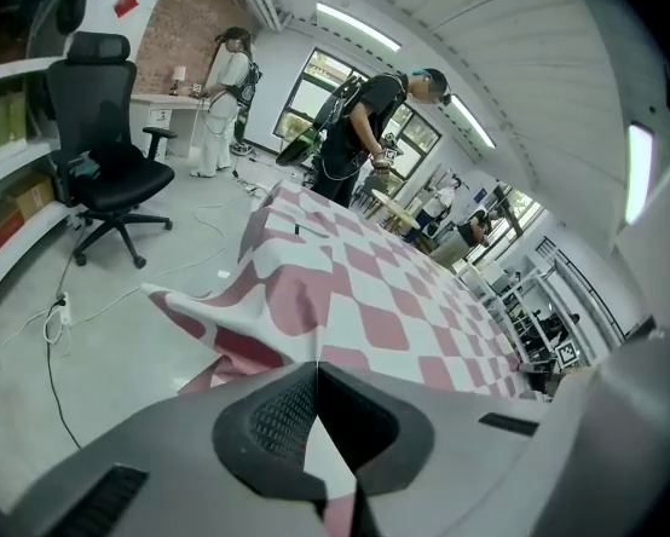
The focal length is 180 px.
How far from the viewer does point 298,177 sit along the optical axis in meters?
3.781

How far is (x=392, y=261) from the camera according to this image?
19.30 inches

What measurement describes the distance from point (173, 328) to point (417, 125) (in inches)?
259.55

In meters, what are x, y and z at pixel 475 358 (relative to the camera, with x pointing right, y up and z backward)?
(0.383, -0.235, -0.408)

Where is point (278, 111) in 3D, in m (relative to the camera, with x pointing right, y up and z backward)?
(-1.338, 4.062, -3.821)

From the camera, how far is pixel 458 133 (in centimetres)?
417.3

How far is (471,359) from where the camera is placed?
387 millimetres

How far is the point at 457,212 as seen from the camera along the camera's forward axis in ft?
19.129

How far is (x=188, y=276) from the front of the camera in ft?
3.283

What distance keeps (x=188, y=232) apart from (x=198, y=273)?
45.4cm

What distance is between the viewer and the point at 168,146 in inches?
71.21

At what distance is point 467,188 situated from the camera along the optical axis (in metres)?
5.169

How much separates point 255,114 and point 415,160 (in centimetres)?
469.5

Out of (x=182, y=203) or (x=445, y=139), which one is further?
(x=445, y=139)

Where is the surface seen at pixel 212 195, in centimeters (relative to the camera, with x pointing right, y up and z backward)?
(-135.3, 84.2, -173.8)

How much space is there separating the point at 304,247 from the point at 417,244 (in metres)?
5.554

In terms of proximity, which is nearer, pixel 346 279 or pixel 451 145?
pixel 346 279

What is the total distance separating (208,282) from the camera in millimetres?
1069

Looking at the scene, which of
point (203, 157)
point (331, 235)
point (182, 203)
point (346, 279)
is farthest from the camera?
point (203, 157)

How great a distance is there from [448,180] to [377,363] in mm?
5977

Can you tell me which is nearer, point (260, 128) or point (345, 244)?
point (345, 244)

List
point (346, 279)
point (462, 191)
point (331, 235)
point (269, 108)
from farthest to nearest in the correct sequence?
point (462, 191)
point (269, 108)
point (331, 235)
point (346, 279)

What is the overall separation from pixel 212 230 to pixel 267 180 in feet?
6.114
